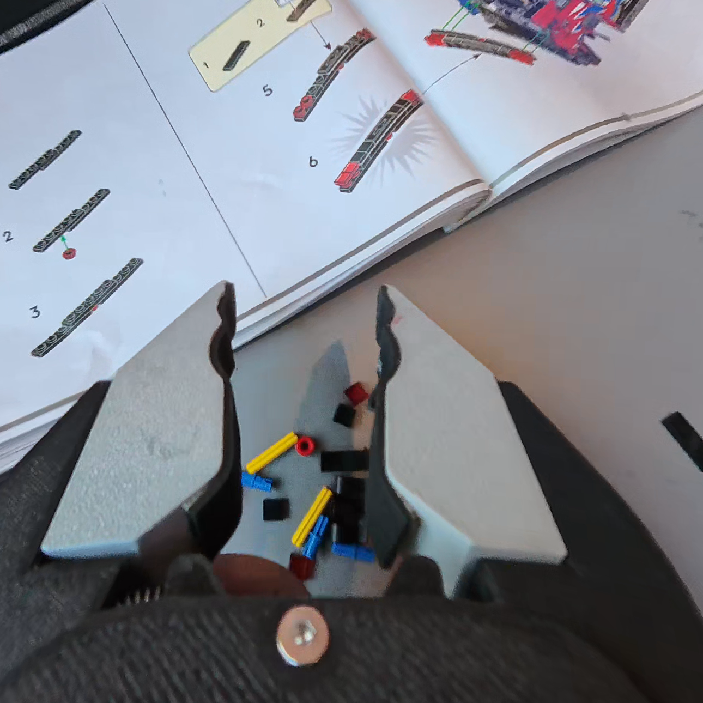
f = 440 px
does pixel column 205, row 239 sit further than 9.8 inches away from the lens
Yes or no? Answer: No.
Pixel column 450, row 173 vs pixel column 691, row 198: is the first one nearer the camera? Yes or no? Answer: Yes.
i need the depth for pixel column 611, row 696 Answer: Maybe 2 inches.
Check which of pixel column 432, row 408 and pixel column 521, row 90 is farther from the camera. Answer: Looks like pixel column 521, row 90.
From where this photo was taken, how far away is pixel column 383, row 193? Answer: The depth is 6 inches.
